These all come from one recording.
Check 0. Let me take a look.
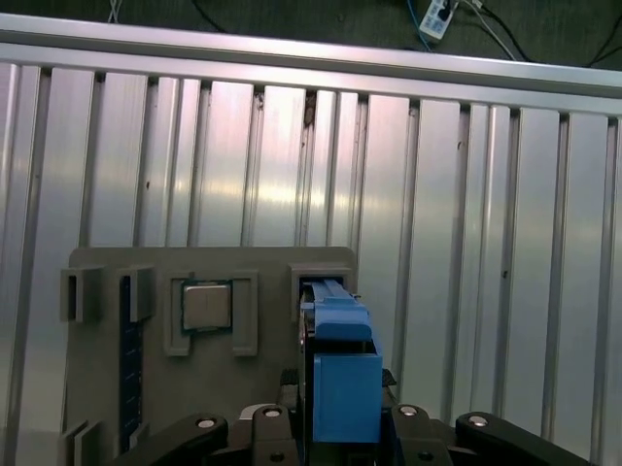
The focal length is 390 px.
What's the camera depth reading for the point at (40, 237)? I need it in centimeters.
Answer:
28.3
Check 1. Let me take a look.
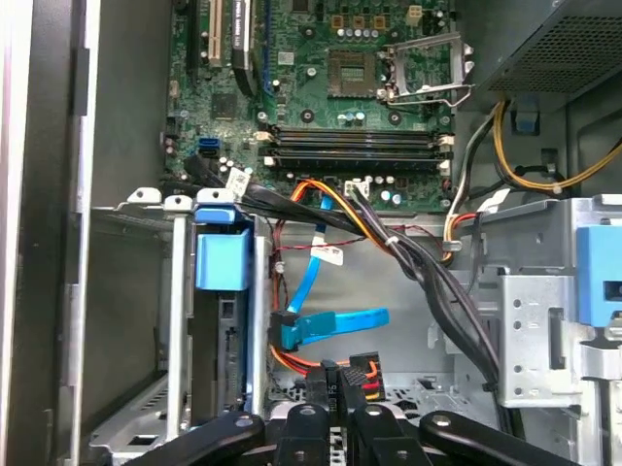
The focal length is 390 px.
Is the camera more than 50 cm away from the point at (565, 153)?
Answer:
no
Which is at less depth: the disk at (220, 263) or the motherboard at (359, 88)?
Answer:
disk
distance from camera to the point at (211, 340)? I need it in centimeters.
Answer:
18.4
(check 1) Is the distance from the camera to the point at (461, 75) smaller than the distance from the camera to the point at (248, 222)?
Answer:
no
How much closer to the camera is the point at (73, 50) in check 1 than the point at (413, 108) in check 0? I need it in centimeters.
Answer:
13.1
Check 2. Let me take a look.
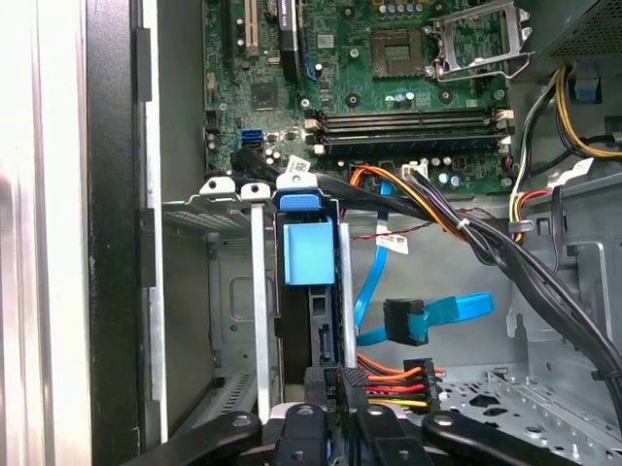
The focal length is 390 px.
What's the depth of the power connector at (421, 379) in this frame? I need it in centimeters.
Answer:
17.0
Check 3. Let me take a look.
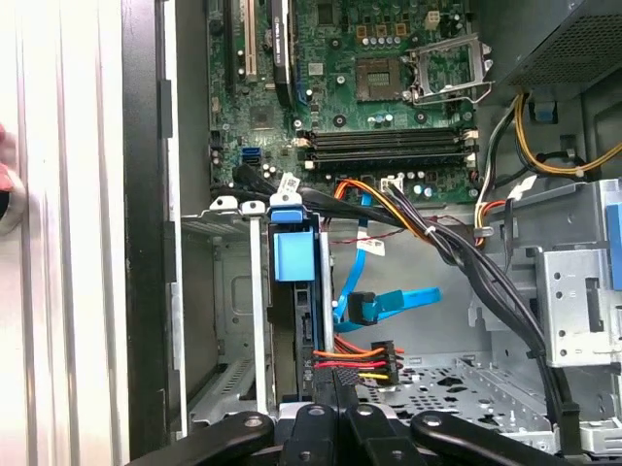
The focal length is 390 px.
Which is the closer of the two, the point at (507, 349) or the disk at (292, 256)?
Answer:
disk at (292, 256)
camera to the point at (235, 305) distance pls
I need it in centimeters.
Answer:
36.1
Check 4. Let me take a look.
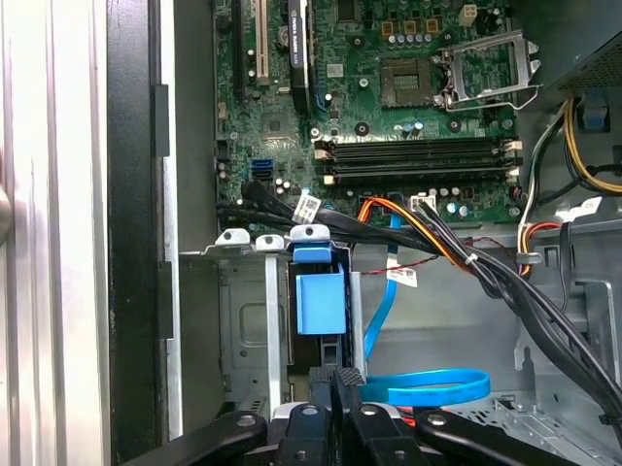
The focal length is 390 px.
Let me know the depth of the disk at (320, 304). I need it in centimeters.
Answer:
16.6
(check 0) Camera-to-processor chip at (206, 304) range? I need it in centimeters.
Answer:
26.8
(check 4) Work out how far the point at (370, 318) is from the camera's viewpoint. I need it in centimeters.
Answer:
31.7
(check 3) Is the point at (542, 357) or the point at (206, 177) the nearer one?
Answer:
point at (542, 357)
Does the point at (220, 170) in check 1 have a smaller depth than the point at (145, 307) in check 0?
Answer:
no
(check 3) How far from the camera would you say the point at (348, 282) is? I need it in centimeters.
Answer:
29.5
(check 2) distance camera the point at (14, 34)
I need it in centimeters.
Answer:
34.0
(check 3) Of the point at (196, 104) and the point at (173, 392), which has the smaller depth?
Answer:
point at (173, 392)
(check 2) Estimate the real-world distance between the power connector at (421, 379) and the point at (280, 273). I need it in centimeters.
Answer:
7.9
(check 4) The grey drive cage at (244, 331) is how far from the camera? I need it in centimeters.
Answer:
32.1
